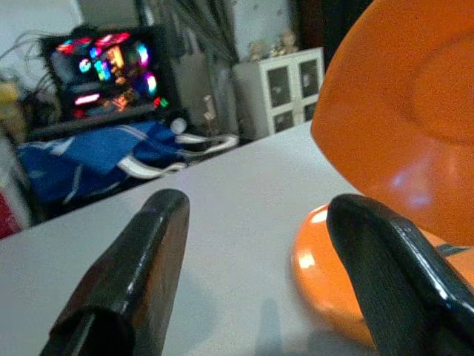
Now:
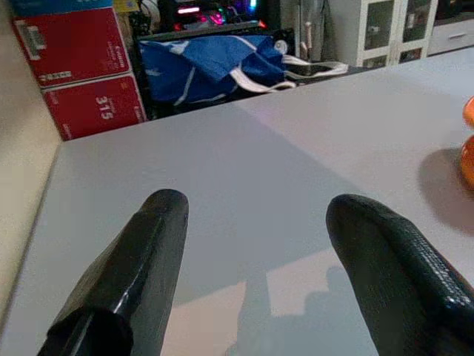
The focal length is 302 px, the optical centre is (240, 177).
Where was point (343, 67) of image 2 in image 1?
[233, 140]
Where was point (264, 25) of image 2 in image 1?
[166, 103]
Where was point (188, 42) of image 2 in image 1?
[72, 140]
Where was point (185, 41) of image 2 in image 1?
[70, 138]
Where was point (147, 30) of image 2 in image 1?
[46, 120]
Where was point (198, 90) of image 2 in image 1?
[88, 185]
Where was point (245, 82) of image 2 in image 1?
[136, 170]
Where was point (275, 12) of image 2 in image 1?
[173, 93]
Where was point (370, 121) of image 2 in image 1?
[235, 205]
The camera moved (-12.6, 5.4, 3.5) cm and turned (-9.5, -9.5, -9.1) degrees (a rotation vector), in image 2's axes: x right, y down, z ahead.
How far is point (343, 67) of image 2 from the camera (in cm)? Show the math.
Match in image 1: (233, 140)
Lens distortion: small
With the camera's turn undone = (233, 140) rotated by (9.5, 9.5, 9.1) degrees = (294, 90)
Shift in x = 294 - 343 = -49 px
Pixels from centre = 294 - 240 = 54 px
Depth = (focal length × move right - pixels from centre × move ahead) / shift = (302 × (-12.6) - 54 × 3.5) / (-49) = (-3805.2 - 189) / (-49) = -3994.2 / (-49) = 81.5 cm
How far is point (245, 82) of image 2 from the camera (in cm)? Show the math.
Match in image 1: (136, 170)
Lens distortion: small
With the camera's turn undone = (136, 170) rotated by (9.5, 9.5, 9.1) degrees = (194, 108)
Shift in x = 194 - 245 = -51 px
Pixels from centre = 194 - 240 = -46 px
Depth = (focal length × move right - pixels from centre × move ahead) / shift = (302 × (-12.6) - (-46) × 3.5) / (-51) = (-3805.2 - (-161)) / (-51) = -3644.2 / (-51) = 71.5 cm
